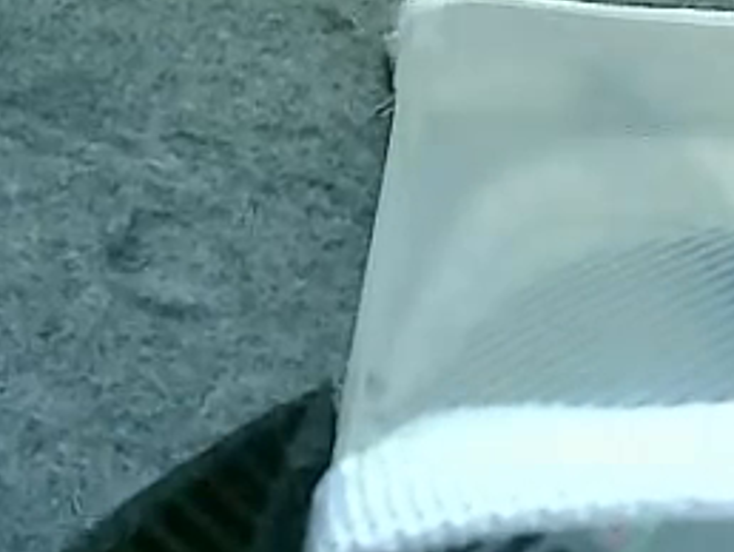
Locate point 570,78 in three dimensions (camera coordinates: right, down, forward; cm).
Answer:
(4.6, -4.5, 29.0)

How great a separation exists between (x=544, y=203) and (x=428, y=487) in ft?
0.598

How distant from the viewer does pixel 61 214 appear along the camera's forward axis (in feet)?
0.947

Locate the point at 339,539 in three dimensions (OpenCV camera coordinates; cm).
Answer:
(-0.2, 2.1, 10.4)

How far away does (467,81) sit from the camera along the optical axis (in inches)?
11.45

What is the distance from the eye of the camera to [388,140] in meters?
0.291

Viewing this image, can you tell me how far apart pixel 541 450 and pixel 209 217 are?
191 mm

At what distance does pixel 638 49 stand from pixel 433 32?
0.047 metres

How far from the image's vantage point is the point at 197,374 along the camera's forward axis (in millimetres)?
283

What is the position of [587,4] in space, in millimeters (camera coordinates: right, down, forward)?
(51, -63, 294)

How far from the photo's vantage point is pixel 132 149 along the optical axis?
291 millimetres

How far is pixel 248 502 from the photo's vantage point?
0.114m

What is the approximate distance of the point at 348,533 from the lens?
10.4cm

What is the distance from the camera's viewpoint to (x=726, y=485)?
0.100 metres

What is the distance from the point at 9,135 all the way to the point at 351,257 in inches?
3.25

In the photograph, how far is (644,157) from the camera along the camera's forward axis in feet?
0.915

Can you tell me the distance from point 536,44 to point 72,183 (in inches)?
4.33
